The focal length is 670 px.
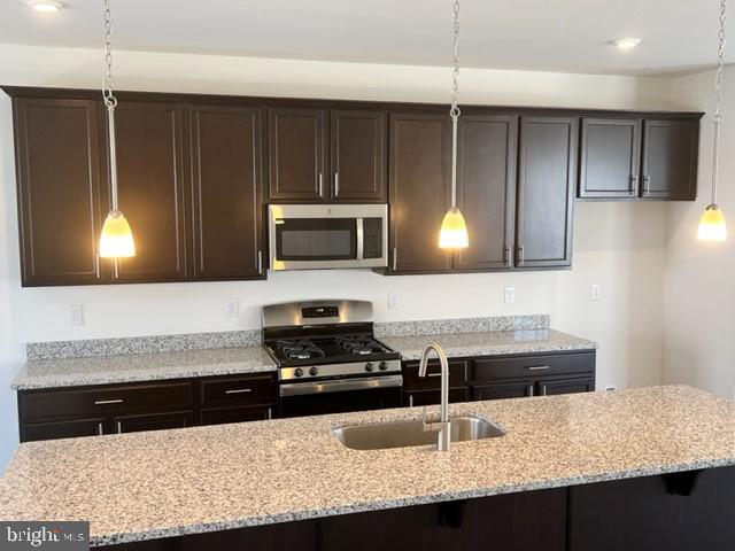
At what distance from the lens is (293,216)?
3814 mm

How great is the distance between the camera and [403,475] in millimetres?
2072

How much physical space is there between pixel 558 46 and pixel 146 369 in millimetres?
2835

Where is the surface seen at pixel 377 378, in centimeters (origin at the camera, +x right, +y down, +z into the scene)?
(5, 58, 379)

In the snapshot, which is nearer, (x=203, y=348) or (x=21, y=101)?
(x=21, y=101)

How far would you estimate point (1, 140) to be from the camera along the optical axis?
3684 mm

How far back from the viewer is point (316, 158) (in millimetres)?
3838

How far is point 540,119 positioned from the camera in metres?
4.21

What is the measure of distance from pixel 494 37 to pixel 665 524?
7.94 feet

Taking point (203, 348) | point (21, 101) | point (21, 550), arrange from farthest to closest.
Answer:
point (203, 348)
point (21, 101)
point (21, 550)

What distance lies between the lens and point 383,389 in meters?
3.80

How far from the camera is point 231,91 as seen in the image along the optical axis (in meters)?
3.98

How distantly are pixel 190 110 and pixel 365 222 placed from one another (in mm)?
1149

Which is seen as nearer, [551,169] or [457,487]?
[457,487]

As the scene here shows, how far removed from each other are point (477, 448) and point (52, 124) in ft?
8.78

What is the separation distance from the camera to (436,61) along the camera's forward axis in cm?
415

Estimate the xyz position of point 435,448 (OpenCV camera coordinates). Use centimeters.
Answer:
(24, 60, 234)

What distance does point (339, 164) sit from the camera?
388 cm

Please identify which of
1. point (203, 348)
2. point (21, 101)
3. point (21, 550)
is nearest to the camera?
point (21, 550)

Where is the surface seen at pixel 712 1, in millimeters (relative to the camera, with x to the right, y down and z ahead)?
(1450, -1150, 2830)

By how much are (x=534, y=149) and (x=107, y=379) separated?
2821 mm

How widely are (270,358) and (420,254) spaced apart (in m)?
1.10

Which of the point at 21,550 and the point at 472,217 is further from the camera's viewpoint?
the point at 472,217
